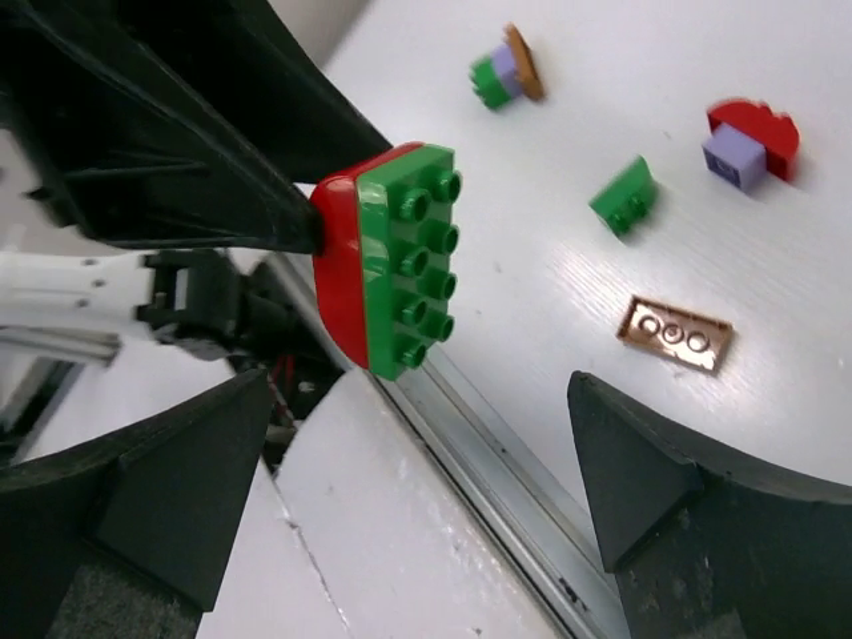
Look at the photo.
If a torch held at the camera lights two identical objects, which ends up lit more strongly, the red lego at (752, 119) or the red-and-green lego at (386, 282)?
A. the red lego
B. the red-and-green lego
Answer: B
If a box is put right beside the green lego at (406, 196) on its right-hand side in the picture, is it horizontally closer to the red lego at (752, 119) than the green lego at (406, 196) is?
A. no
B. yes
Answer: B
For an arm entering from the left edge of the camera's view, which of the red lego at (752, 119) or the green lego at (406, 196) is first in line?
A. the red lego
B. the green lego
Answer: B
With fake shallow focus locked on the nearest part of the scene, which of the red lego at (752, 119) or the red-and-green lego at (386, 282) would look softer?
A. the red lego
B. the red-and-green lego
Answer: A
